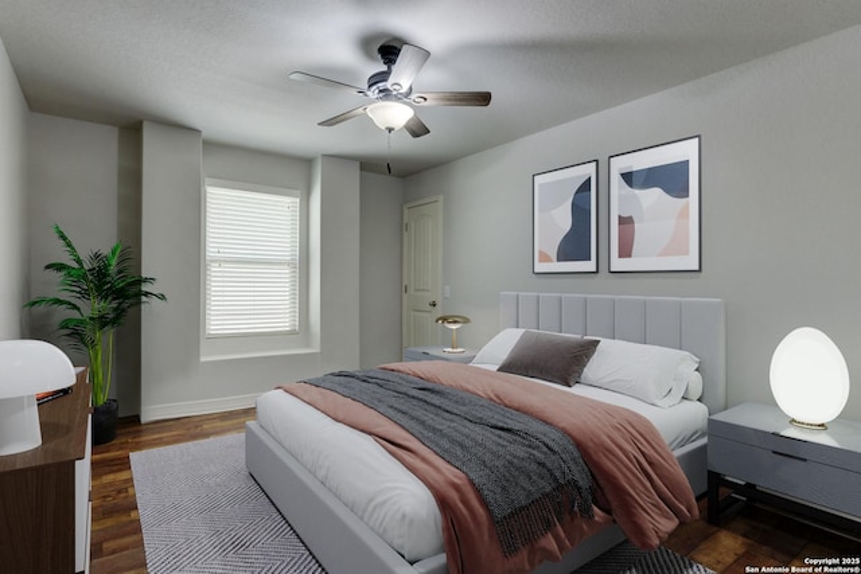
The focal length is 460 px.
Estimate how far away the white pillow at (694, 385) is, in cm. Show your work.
Endpoints: (698, 370), (688, 400)
Real size: about 19.0 cm
Size in pixels = sqrt((698 - 688)^2 + (400 - 370)^2) = 32 px
Distance from the camera = focal length * real size / size in pixels = 460 * 19.0 / 32 = 273.1 cm
